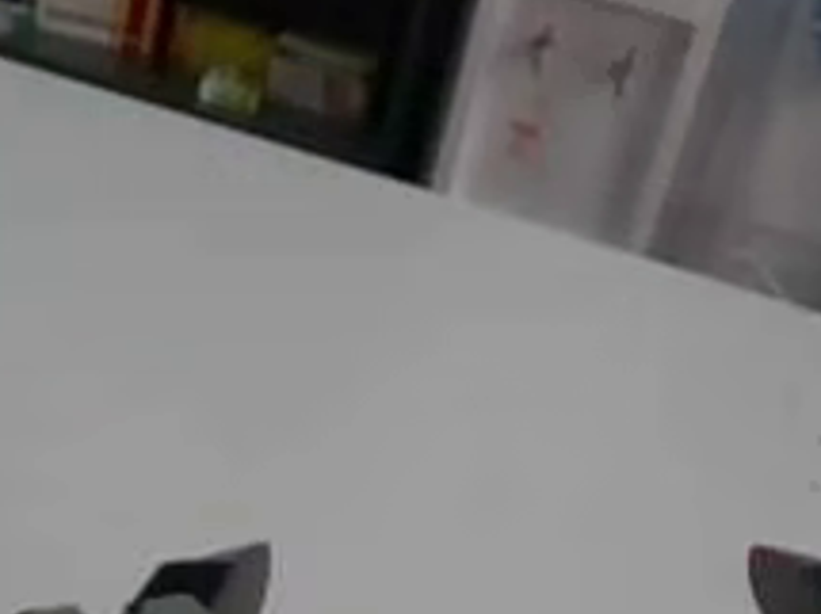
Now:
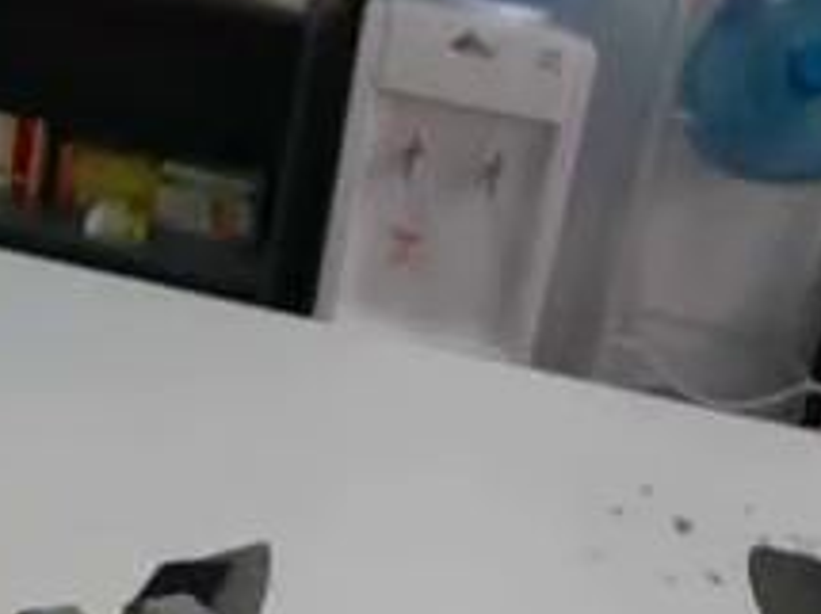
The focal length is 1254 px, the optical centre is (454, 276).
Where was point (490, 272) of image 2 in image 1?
[608, 173]
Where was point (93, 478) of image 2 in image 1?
[288, 357]
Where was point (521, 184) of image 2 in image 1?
[650, 85]
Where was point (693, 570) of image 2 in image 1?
out of view
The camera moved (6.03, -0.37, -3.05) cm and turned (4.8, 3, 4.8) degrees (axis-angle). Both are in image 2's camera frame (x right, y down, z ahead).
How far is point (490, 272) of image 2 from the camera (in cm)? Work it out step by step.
In image 1: (608, 173)
Lens distortion: small
Without the rotation = (608, 173) rotated by (-4.8, -3, -4.8) degrees = (537, 269)
Parallax in x = 537 - 490 = 47 px
Pixels from centre = 537 - 454 = 83 px
Depth = (focal length * move right - pixels from centre * move ahead) / parallax = (1254 * 6.03 - 83 * (-3.05)) / 47 = (7561.62 - (-253.15)) / 47 = 7814.77 / 47 = 166.3 cm
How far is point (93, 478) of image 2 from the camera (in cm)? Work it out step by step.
In image 1: (288, 357)
Lens distortion: small
Without the rotation = (288, 357) rotated by (-4.8, -3, -4.8) degrees = (231, 481)
Parallax in x = 231 - 93 = 138 px
Pixels from centre = 231 - 454 = -223 px
Depth = (focal length * move right - pixels from centre * move ahead) / parallax = (1254 * 6.03 - (-223) * (-3.05)) / 138 = (7561.62 - 680.15) / 138 = 6881.47 / 138 = 49.9 cm
